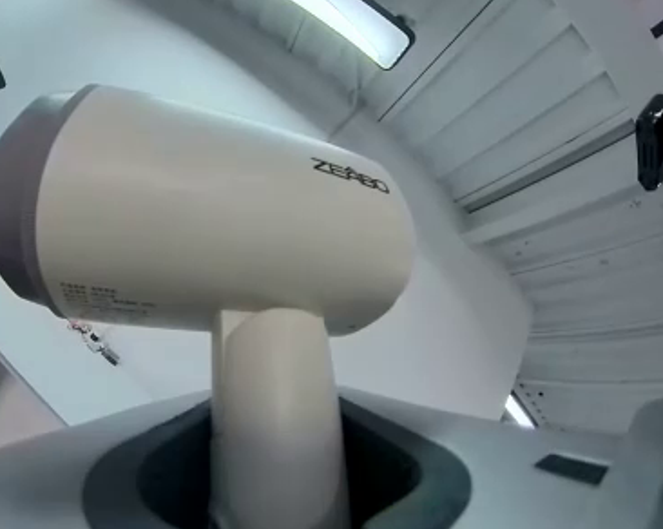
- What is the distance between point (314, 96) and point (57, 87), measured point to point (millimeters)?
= 1360
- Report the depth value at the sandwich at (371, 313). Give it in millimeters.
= Not found
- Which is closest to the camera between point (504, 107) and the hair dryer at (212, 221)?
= hair dryer at (212, 221)
